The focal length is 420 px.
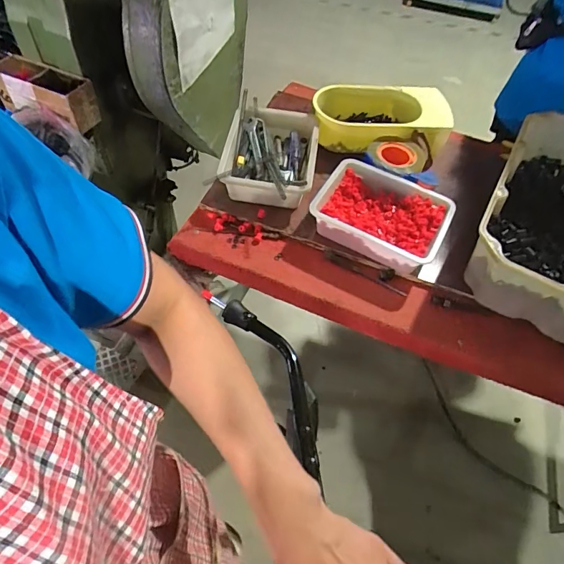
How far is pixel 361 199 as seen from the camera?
0.82 metres

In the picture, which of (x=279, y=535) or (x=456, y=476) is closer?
(x=279, y=535)

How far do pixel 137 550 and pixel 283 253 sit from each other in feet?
1.93

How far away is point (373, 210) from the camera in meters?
0.82

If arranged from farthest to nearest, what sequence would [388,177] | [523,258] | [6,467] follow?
[388,177]
[523,258]
[6,467]

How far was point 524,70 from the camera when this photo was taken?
3.281ft

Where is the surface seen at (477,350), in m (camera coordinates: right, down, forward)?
(0.345, 0.120, 0.738)

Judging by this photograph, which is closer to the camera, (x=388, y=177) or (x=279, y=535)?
(x=279, y=535)

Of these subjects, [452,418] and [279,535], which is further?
[452,418]

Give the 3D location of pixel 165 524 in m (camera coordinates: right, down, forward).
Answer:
(-0.106, 0.222, 0.384)

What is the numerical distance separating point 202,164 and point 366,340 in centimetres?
85.3

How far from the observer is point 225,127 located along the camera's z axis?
1.31 metres

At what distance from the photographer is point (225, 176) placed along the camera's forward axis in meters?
0.78

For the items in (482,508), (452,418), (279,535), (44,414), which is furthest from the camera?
(452,418)

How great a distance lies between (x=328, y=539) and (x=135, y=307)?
23.2 cm

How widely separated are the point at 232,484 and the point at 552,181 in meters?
1.07

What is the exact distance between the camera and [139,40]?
0.80 meters

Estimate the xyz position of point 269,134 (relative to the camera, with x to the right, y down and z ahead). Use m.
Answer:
(-0.027, -0.323, 0.920)

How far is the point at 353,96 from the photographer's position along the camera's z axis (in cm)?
96.8

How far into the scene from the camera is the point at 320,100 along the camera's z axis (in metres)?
1.00

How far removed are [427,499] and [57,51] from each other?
157.4 centimetres

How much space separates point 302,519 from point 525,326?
1.885 feet

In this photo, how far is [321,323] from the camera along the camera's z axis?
1523 millimetres
